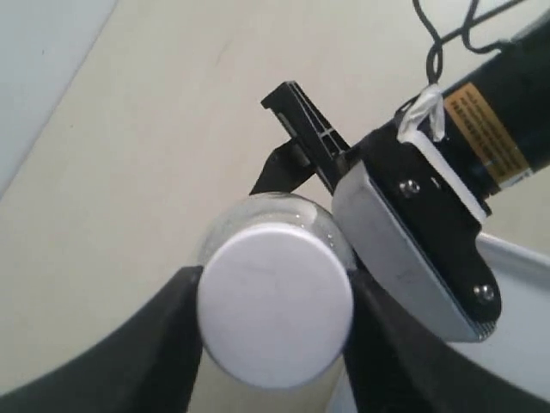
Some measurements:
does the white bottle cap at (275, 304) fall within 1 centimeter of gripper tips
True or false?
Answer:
False
